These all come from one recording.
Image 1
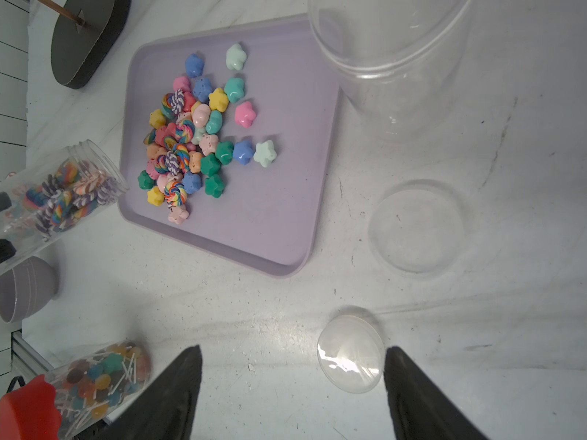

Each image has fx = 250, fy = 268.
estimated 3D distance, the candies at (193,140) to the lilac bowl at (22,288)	41.7 centimeters
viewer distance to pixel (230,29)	26.1 centimeters
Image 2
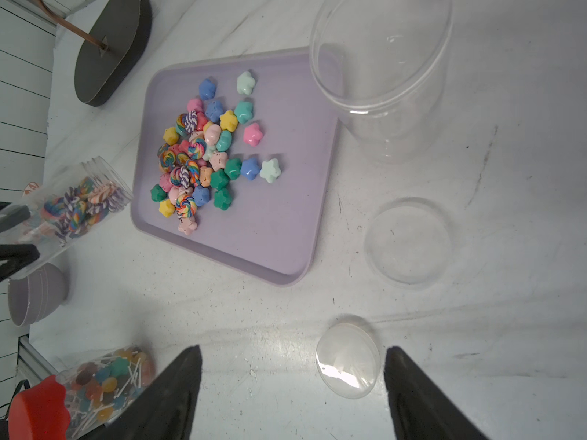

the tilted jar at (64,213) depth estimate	22.6 centimeters
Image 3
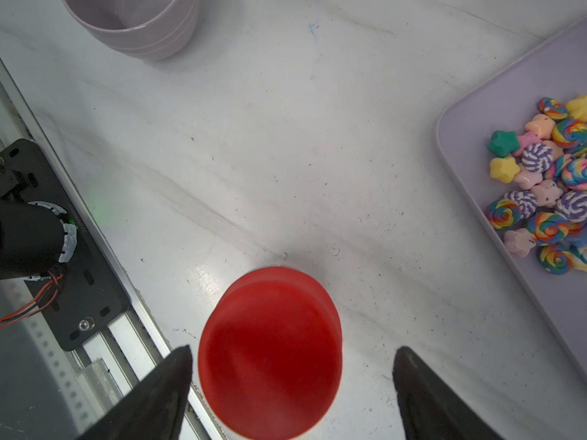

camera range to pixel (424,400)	7.8 centimeters
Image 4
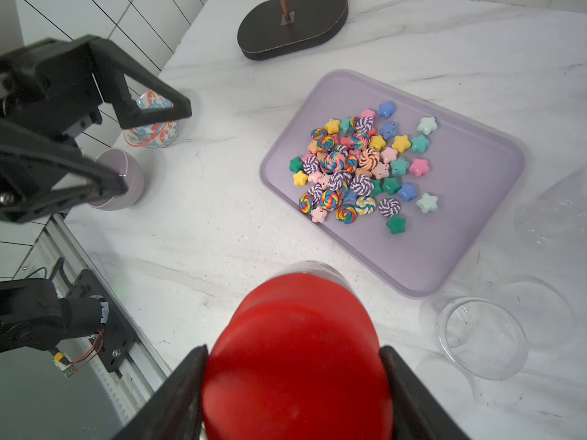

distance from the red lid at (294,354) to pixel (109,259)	55.5 centimeters
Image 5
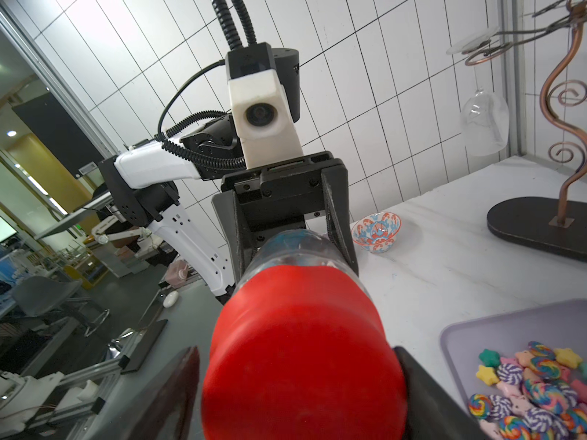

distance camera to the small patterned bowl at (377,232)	64.3 centimeters
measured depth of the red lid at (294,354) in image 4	7.9 centimeters
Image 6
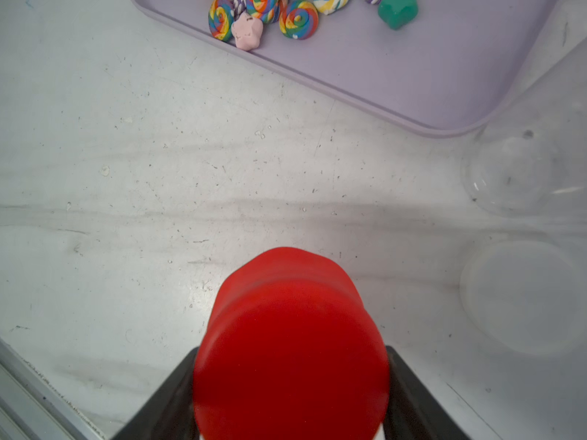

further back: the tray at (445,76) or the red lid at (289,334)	the tray
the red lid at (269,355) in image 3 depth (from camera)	10.6 centimeters
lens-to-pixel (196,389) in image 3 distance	23.0 centimeters
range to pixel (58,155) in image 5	76.4 centimeters
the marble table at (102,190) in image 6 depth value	21.7 centimeters
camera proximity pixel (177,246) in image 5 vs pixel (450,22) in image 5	pixel (177,246) in image 5
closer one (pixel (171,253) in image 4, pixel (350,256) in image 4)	pixel (350,256) in image 4
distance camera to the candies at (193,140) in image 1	27.7 centimeters
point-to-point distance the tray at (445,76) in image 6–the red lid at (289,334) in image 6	17.4 centimeters
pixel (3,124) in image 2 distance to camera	54.3 centimeters
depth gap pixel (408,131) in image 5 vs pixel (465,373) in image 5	33.7 centimeters
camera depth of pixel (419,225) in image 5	62.7 centimeters
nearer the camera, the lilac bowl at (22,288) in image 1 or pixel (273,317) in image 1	pixel (273,317) in image 1
